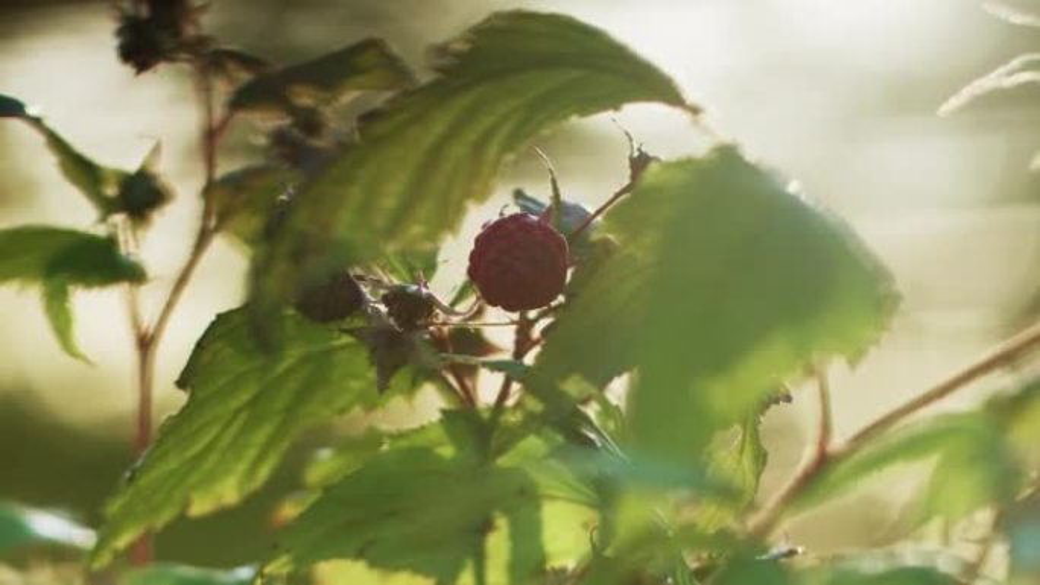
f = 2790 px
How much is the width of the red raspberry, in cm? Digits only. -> 1.5
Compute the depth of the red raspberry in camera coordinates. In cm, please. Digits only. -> 41.2
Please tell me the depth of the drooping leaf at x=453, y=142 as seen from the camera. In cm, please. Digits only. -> 37.3
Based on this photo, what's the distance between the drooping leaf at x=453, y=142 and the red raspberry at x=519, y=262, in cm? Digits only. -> 4.3
